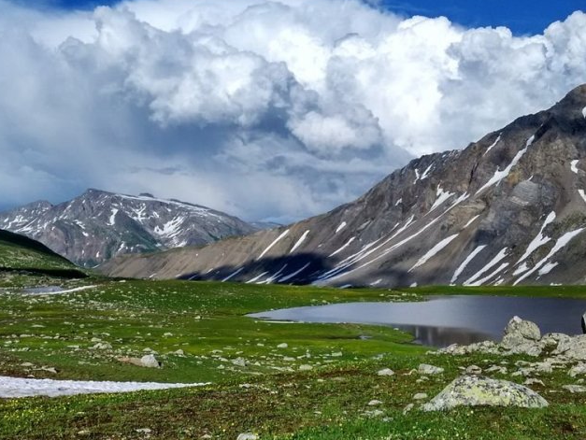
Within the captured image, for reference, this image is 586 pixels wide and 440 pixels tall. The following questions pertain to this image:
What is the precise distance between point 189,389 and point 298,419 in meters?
11.0

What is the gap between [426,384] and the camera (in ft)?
107

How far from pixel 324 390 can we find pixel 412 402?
6353 millimetres

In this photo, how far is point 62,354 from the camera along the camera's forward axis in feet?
180

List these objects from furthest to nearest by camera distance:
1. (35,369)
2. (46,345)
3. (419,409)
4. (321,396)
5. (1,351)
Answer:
(46,345)
(1,351)
(35,369)
(321,396)
(419,409)

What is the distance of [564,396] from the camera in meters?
27.8

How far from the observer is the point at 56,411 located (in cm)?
2689

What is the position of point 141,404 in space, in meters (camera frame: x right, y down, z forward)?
(-7.65, 9.34, 28.93)

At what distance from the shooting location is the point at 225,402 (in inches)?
1164

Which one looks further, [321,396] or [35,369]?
[35,369]

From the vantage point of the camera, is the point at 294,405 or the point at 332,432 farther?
the point at 294,405

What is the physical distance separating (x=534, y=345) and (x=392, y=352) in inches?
1042

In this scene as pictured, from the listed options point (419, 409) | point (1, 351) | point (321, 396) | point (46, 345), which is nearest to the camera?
point (419, 409)

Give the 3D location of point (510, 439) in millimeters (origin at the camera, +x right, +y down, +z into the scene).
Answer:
(7250, 7376, 19709)

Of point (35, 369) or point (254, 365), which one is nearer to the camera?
point (35, 369)

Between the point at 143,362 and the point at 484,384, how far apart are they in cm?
3319

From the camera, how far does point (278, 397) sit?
3074cm

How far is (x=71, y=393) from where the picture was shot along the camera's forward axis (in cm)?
3572

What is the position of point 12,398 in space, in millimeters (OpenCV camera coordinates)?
(-16258, 10393, 32840)

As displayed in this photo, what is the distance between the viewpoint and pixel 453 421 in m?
22.1

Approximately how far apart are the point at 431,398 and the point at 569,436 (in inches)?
330

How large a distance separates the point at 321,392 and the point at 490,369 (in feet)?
38.8

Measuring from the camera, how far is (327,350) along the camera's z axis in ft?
233
